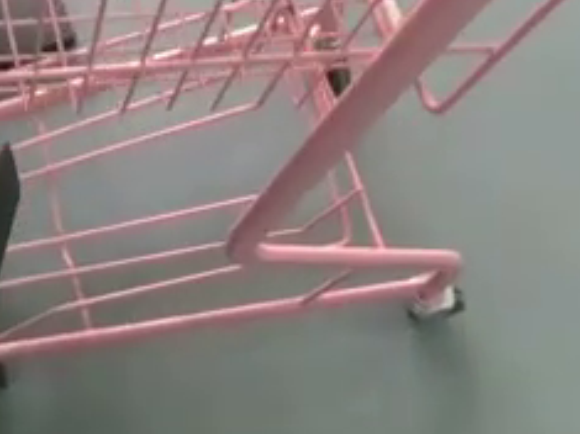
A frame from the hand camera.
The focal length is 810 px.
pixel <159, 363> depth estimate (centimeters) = 99.8
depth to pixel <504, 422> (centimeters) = 104.6
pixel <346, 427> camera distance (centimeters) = 101.1
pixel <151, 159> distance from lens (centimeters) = 106.4
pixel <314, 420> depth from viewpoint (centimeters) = 100.6
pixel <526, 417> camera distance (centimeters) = 105.4
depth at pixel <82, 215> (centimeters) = 102.1
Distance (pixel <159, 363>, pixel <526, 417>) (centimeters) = 47.3
